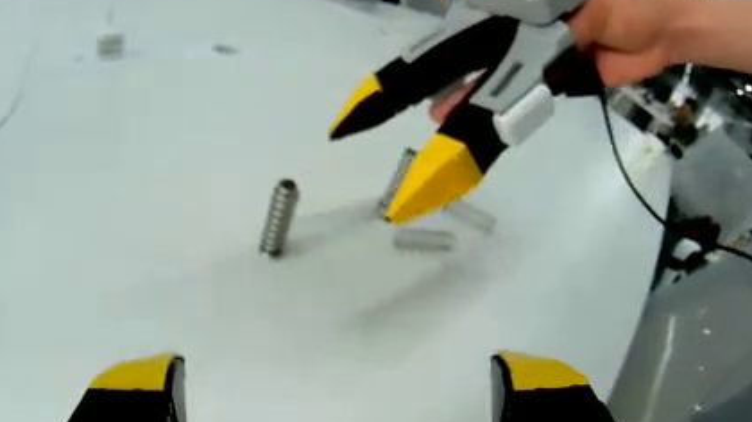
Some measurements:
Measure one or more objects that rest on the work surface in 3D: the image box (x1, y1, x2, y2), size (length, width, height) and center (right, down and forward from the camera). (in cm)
1. metal spring: [260, 179, 299, 257], [1.3, 1.2, 5.6], [-6.0, 0.9, 22.4] cm

